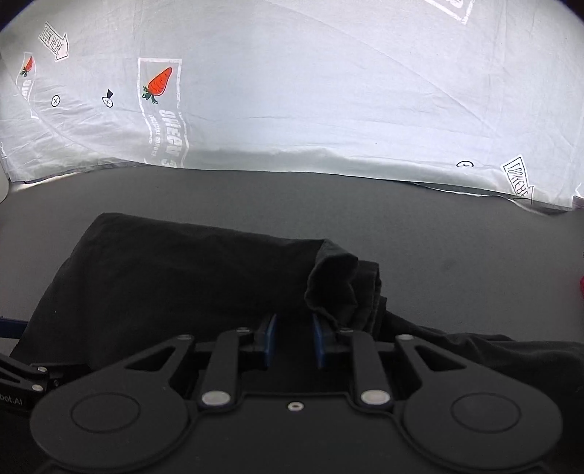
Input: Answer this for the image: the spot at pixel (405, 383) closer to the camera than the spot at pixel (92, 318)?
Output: yes
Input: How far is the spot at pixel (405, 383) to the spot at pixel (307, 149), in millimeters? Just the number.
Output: 354
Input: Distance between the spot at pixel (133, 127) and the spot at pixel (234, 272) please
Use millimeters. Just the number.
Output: 407
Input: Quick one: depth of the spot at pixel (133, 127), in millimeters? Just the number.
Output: 373
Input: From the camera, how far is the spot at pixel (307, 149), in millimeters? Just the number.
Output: 372
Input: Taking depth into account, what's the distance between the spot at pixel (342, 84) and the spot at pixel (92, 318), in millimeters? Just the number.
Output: 341
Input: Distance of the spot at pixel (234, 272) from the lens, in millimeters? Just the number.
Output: 144
